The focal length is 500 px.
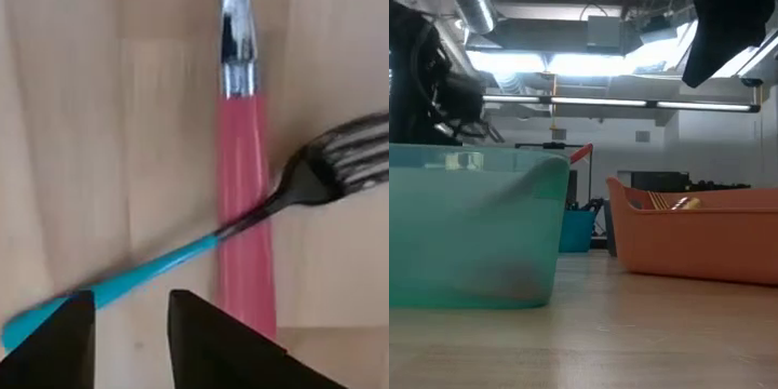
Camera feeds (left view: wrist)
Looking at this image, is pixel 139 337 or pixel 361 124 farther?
pixel 139 337

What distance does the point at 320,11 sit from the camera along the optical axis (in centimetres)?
15.2

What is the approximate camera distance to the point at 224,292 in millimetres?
177

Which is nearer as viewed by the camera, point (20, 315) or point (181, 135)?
point (181, 135)

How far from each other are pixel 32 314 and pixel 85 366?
11.7cm

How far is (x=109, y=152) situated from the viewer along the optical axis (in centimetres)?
16.1

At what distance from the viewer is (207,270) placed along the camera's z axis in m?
0.182

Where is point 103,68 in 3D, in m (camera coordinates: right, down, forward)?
(-0.027, -0.038, 0.151)

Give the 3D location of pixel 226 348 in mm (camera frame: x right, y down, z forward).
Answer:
(5, 23, 78)

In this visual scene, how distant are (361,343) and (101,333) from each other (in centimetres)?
9.8

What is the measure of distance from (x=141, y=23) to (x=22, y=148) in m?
0.054

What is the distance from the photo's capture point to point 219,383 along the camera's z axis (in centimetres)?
7.6

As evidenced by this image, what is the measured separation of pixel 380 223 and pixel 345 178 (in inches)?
0.98

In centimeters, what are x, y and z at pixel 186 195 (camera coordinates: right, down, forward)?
(-0.4, 0.0, 17.0)

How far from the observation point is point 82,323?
82mm

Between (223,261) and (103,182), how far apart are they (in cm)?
4.8

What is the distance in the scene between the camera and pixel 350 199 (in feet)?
0.579

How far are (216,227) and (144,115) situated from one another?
46mm

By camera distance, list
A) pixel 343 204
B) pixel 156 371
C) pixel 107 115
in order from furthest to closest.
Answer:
1. pixel 156 371
2. pixel 343 204
3. pixel 107 115

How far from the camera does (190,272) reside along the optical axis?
182 mm

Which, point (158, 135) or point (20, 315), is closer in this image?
point (158, 135)

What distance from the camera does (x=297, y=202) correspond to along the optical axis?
0.166 metres

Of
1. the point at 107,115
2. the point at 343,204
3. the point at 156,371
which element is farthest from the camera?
the point at 156,371
